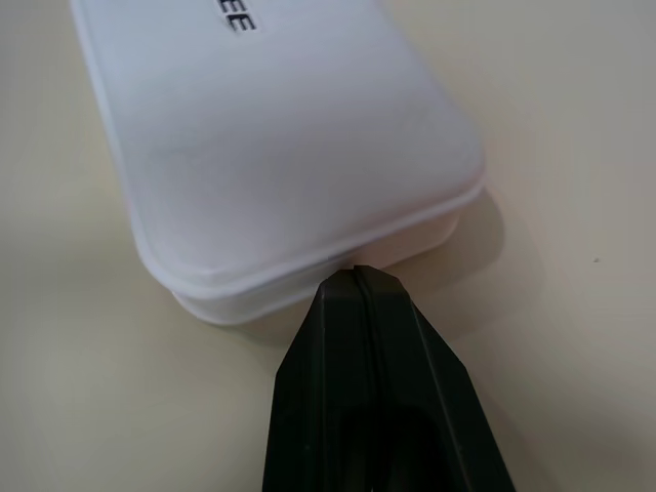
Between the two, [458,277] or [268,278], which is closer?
[268,278]

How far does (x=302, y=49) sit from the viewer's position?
104mm

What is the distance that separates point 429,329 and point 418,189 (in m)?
0.031

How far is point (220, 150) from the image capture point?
90 mm

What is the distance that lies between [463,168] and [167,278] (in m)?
0.067

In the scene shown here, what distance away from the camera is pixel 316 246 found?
3.18 inches

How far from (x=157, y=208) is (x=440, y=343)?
61mm

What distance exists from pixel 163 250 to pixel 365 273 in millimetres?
40

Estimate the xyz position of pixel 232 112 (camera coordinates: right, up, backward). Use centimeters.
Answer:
(-2.1, 3.2, -9.6)

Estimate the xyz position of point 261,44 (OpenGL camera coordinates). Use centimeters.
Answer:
(-1.6, 5.3, -10.6)

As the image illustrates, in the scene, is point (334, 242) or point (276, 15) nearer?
point (334, 242)

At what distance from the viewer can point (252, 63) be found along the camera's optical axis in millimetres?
103

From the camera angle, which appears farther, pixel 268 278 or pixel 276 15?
pixel 276 15

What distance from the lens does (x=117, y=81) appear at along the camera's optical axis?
0.100m

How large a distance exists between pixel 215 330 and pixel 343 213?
0.045m

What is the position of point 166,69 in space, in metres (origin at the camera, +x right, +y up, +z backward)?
(-0.040, 0.045, -0.102)

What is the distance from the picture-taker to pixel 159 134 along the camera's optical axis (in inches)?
3.65

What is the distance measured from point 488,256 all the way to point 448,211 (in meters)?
0.029

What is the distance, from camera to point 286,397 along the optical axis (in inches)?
2.39

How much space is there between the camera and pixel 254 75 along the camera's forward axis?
0.332 ft

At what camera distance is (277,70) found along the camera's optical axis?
102mm
